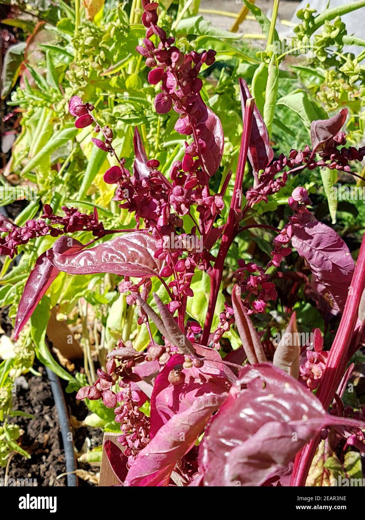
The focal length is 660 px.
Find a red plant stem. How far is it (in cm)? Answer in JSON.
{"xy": [230, 222], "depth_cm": 54.5}
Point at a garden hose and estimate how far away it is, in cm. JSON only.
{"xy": [63, 428], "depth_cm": 96.3}
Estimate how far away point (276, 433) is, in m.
0.406
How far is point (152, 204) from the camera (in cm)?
52.2
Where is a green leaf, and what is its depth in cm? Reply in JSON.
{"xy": [40, 336], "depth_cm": 76.8}
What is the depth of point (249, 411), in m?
0.429
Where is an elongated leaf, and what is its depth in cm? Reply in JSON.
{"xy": [259, 428], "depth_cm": 42.5}
